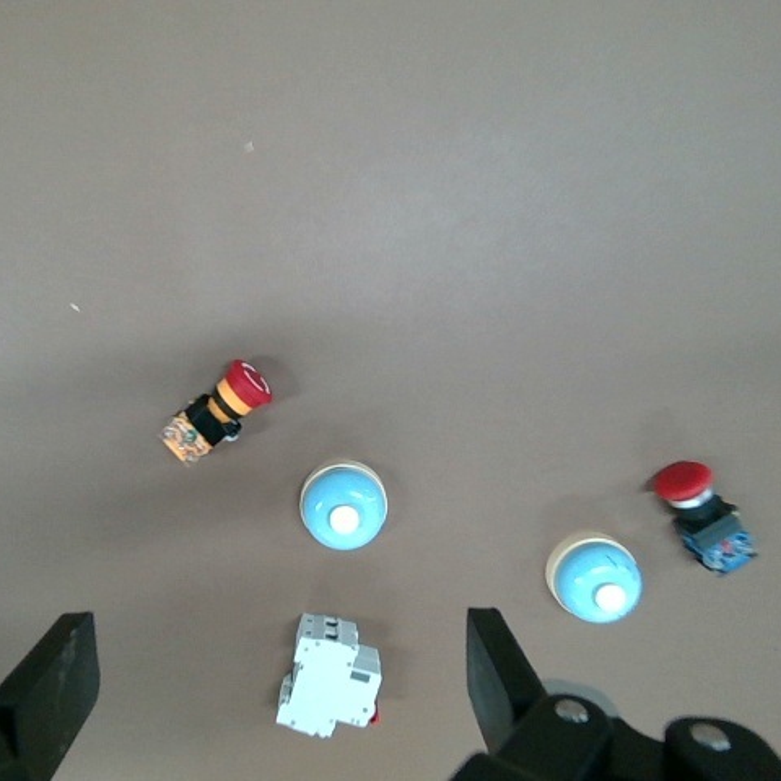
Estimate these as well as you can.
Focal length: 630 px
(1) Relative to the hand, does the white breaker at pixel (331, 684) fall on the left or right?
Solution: Right.
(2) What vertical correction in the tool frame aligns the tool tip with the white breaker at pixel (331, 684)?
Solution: Down 0.186 meters.
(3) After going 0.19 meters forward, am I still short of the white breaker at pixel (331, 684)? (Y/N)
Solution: Y.
